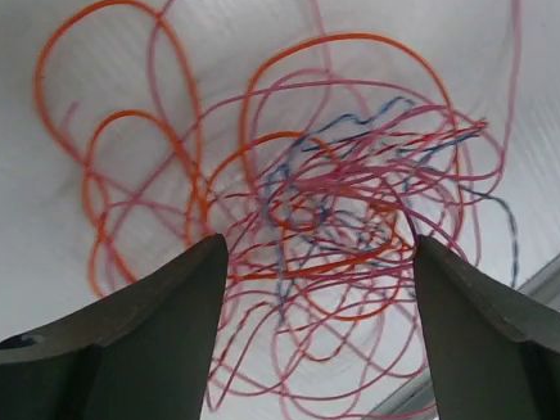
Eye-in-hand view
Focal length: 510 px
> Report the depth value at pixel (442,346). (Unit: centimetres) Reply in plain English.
11.6cm or so.
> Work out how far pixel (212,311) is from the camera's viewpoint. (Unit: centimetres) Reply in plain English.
Pixel (212,311) sits about 13.7cm away.
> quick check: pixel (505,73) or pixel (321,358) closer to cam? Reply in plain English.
Pixel (505,73) is in front.
